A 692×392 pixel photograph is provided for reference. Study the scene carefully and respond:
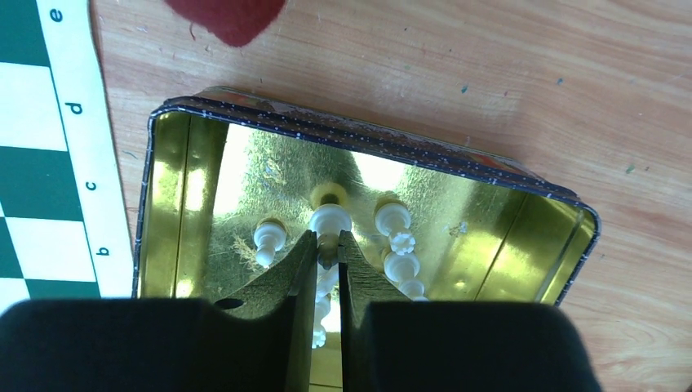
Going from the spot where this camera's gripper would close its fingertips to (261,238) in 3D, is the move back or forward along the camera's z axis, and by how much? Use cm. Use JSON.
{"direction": "forward", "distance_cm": 2.2}

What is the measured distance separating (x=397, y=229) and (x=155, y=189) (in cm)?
9.9

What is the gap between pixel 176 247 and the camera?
7.11 inches

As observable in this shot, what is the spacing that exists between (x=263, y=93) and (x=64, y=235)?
0.129 m

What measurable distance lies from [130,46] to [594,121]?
0.717 feet

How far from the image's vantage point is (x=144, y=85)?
15.5 cm

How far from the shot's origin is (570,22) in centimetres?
15.4

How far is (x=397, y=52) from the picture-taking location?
15.5cm

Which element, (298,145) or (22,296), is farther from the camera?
(22,296)

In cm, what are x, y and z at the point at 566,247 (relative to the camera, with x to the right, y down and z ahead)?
(9.4, 2.3, 14.6)

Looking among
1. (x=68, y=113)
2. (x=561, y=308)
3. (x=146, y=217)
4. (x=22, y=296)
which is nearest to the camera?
(x=146, y=217)

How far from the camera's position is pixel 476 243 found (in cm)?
19.1

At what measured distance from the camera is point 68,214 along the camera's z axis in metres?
0.175

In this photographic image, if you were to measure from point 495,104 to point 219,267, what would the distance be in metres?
0.163

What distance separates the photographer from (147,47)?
149 mm

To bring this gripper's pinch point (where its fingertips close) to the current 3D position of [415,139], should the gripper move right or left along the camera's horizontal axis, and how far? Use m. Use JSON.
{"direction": "right", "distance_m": 0.039}

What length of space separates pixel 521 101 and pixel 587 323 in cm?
15.8

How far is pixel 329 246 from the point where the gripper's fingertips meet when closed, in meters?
0.024

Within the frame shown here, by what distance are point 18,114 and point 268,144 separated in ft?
0.365

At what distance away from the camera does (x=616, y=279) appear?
21.2 centimetres

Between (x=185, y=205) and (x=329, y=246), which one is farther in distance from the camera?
(x=185, y=205)

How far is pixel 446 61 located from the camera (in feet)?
0.518

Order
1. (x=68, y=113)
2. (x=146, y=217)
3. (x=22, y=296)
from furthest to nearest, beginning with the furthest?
(x=22, y=296)
(x=68, y=113)
(x=146, y=217)

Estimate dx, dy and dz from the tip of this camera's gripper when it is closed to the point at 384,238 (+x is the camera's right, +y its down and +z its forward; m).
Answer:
(0.028, 0.004, 0.038)

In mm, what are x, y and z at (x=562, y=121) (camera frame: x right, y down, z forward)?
(108, -36, 172)

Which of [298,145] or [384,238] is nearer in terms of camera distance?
[298,145]

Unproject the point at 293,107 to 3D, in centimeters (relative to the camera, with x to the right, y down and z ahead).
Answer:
(-2.2, -3.8, 15.3)
